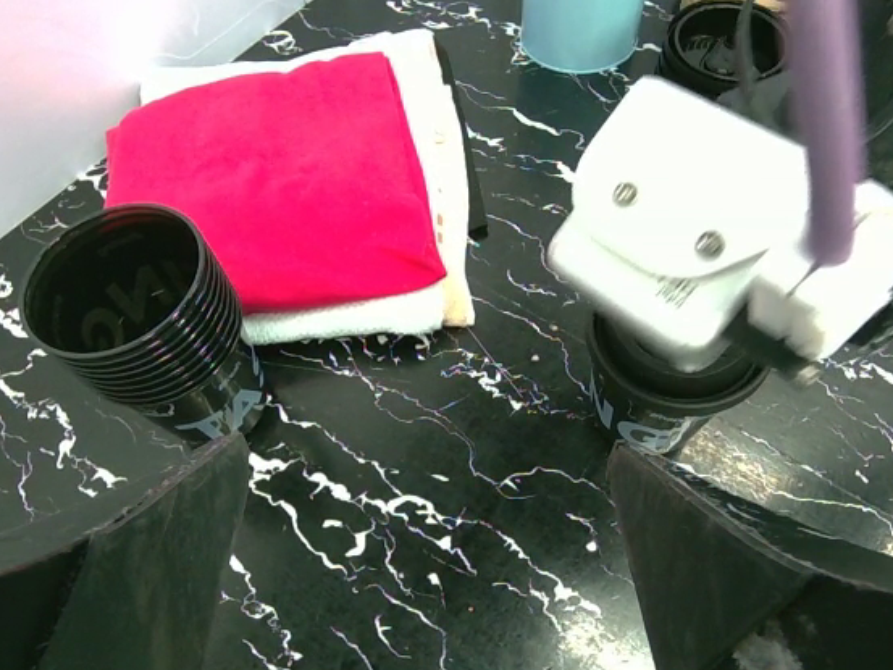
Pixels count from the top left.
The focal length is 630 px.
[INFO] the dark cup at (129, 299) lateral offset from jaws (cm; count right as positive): -17.0
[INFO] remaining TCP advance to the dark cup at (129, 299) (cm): 17.4
